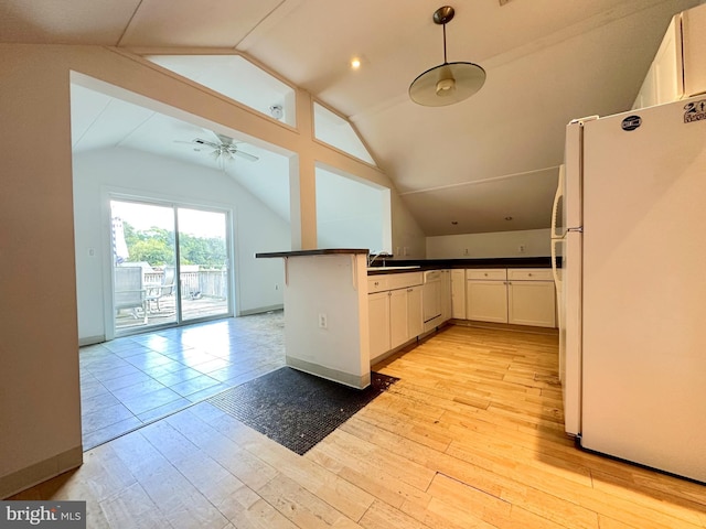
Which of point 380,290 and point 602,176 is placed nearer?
point 602,176

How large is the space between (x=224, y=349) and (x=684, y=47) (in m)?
4.18

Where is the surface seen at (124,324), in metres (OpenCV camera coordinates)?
(-3.40, 0.89, 4.09)

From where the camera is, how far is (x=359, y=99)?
3.03m

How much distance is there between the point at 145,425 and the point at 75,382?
0.52m

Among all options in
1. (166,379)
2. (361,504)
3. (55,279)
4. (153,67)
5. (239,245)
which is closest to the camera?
(361,504)

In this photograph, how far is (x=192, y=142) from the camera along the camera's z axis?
357cm

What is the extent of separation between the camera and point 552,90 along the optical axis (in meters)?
2.60

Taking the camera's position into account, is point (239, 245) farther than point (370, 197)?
Yes

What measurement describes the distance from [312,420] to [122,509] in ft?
3.08

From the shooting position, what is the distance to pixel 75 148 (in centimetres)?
340

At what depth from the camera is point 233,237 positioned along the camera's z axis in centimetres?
542

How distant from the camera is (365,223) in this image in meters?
4.94

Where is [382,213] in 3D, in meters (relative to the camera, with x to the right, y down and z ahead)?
(0.46, -0.81, 4.37)

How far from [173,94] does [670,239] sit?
2.92 m

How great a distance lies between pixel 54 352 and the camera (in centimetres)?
138

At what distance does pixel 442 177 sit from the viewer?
3.87 meters

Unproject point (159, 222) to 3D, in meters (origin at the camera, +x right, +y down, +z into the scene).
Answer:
(-3.16, -0.69, 4.50)

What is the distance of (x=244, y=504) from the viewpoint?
1.16 meters

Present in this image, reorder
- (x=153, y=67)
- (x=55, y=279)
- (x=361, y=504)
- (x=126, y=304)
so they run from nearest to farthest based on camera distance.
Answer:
(x=361, y=504) < (x=55, y=279) < (x=153, y=67) < (x=126, y=304)

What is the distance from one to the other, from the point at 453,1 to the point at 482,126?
1.43m

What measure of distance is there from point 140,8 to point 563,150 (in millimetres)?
3771

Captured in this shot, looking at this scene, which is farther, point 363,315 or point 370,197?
point 370,197
